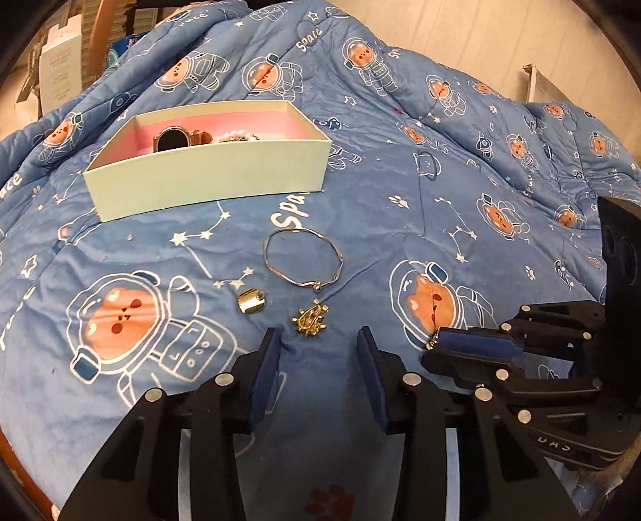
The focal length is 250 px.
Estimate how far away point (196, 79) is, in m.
0.246
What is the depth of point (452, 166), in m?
0.304
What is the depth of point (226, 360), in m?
0.103
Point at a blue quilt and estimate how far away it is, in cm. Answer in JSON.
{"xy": [400, 224], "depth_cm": 20.7}
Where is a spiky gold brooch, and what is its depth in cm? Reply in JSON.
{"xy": [310, 320], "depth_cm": 12.6}
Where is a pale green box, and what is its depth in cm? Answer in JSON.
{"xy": [208, 176], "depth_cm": 15.8}
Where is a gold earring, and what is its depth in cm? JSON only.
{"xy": [250, 301], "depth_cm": 12.7}
